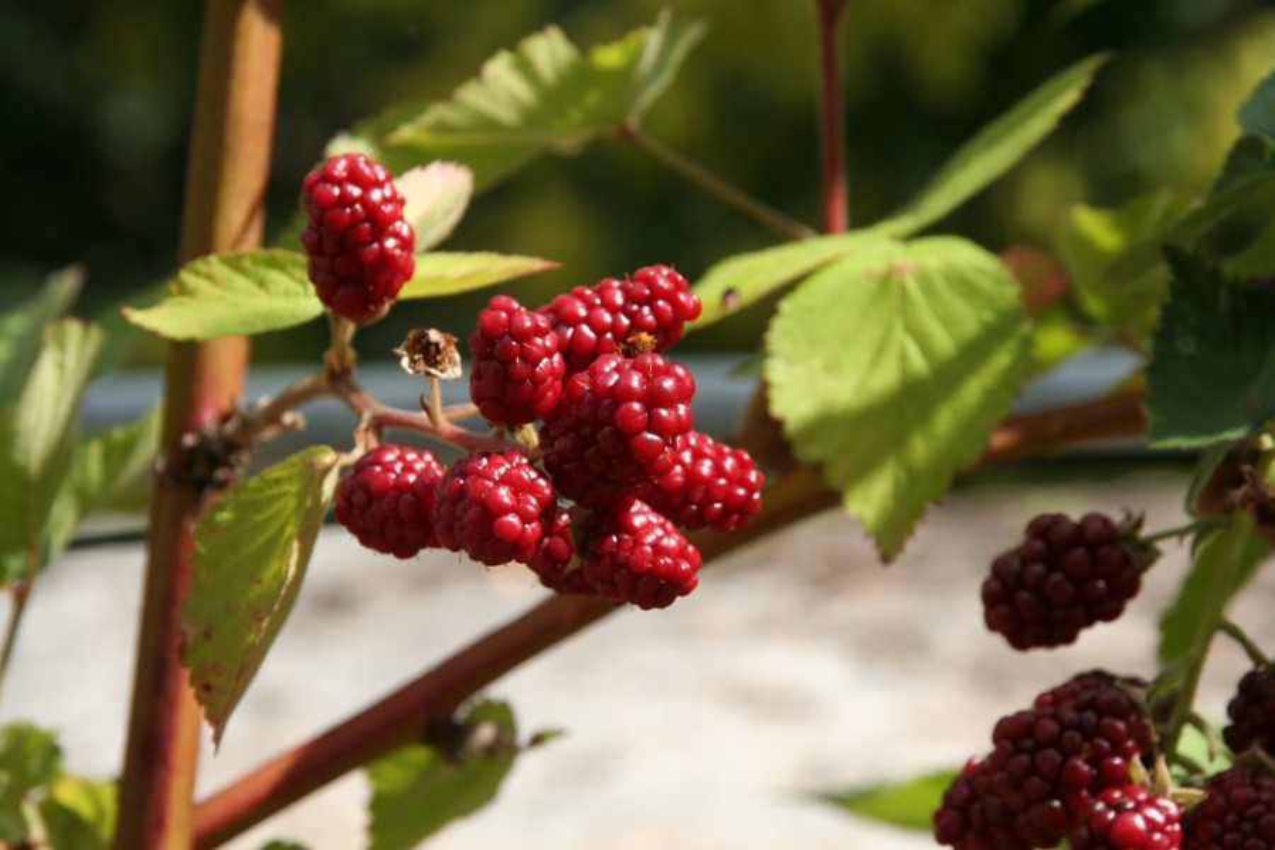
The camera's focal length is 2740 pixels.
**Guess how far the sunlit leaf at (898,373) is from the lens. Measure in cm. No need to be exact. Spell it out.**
forty centimetres

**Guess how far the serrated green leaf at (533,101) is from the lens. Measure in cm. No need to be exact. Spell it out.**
forty-four centimetres

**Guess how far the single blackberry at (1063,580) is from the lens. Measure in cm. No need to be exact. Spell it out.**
thirty-five centimetres

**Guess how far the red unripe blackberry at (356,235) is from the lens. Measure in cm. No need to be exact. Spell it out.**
thirty-two centimetres

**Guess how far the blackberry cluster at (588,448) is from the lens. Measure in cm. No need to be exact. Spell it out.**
thirty centimetres

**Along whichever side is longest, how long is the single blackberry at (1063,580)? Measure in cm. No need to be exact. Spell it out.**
two centimetres

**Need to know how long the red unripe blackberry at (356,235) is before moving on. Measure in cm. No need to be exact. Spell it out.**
two centimetres

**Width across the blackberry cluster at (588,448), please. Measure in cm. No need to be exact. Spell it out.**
four centimetres

